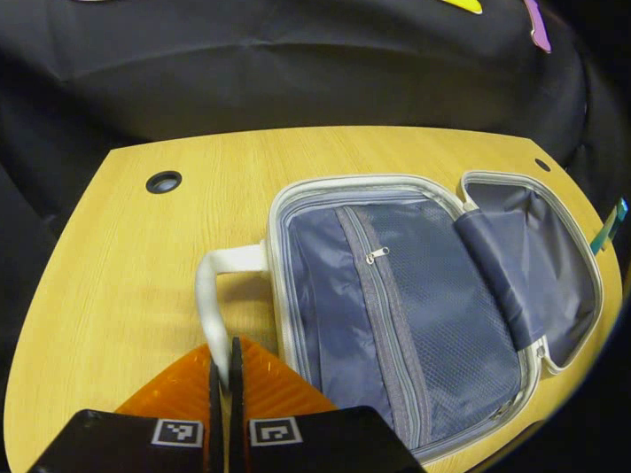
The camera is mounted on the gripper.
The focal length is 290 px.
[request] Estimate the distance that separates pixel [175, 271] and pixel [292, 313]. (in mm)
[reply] Around 138 mm, point to point.
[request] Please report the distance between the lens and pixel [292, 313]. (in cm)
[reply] Roughly 18.1 cm from the viewpoint.
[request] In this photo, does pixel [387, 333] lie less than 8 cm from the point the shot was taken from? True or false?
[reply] false
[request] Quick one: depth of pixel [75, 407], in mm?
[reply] Somewhere near 129 mm.
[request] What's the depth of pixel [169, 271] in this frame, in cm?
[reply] The camera is 24.5 cm from pixel [169, 271].
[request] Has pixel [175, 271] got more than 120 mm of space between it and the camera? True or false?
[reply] true
